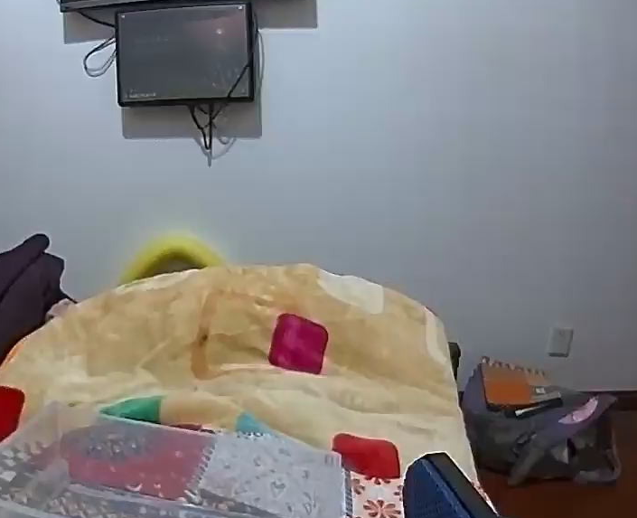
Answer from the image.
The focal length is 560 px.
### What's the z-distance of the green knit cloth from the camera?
can't see any green knit cloth

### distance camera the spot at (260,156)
roughly 62.9 inches

